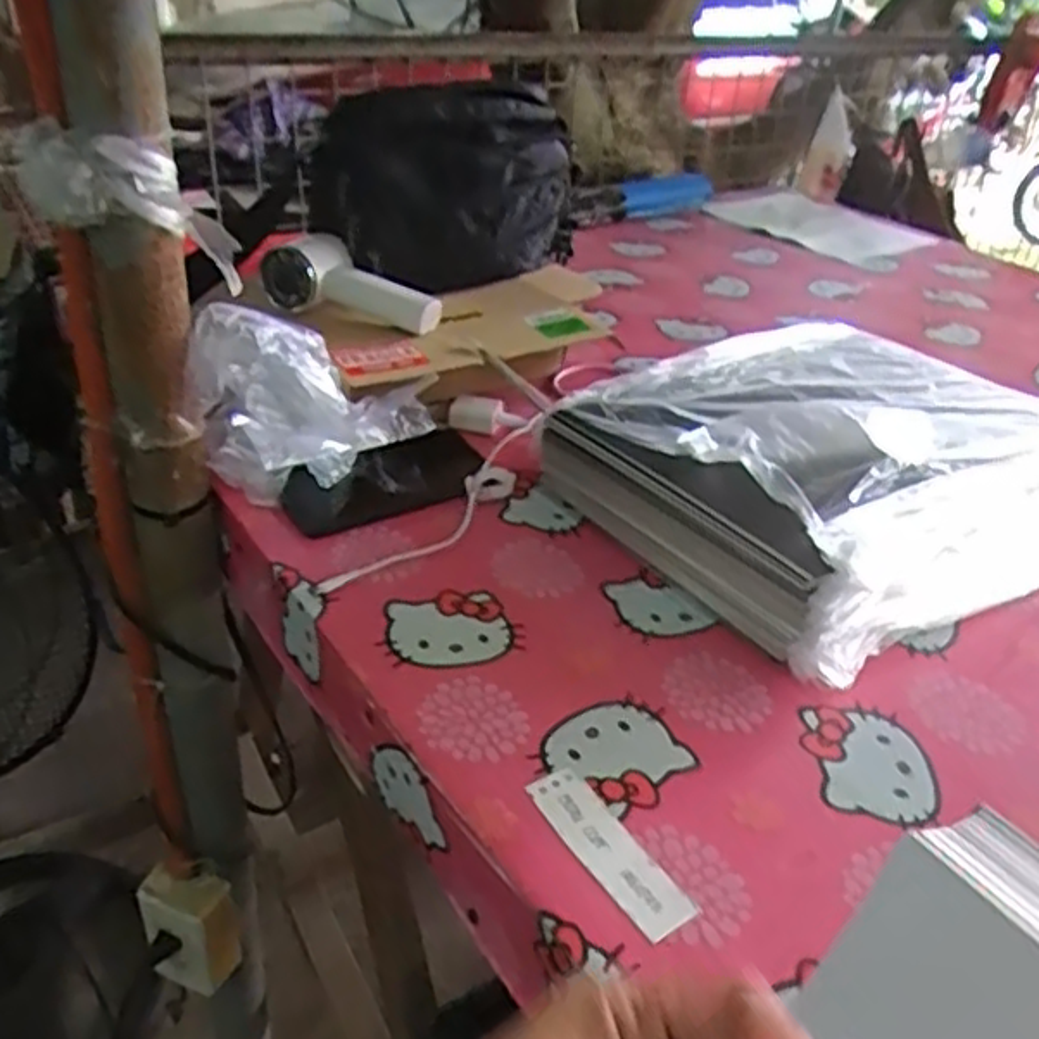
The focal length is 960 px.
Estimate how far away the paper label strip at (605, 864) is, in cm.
48.9
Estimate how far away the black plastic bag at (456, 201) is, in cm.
92.4
